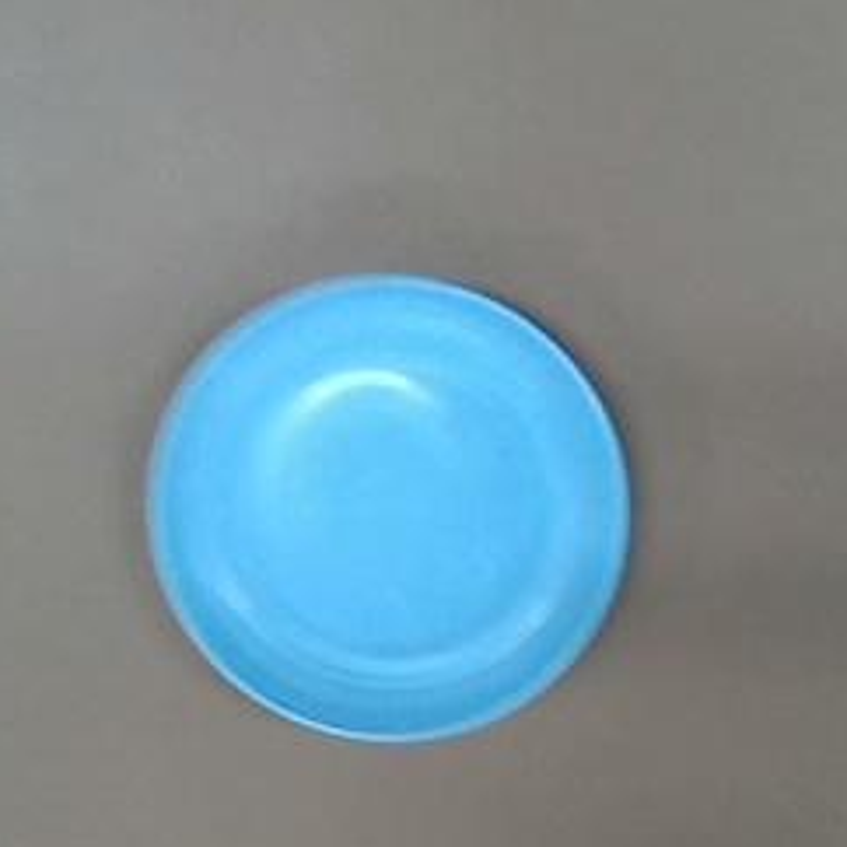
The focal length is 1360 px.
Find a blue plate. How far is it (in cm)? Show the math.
Position in the image: (386, 463)
Endpoints: (148, 509), (628, 509)
Span in the image = 628 − 148 = 480 px
Actual span ≈ 20.1 cm
Depth = focal length × actual span ÷ span in the image = 1360 × 20.1 ÷ 480 = 57.0 cm
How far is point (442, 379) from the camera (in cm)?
58.0
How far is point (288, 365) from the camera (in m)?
0.57
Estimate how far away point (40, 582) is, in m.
0.60
